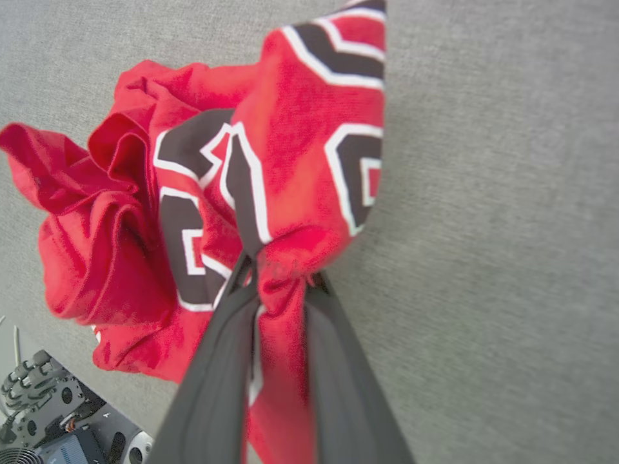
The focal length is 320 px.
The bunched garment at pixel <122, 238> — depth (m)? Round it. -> 0.11
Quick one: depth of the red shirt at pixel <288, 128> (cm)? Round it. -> 7
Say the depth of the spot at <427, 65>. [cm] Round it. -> 15
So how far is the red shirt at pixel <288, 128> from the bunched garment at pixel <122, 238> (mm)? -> 78
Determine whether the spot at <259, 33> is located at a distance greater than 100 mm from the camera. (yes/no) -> Yes
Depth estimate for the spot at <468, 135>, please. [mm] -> 145
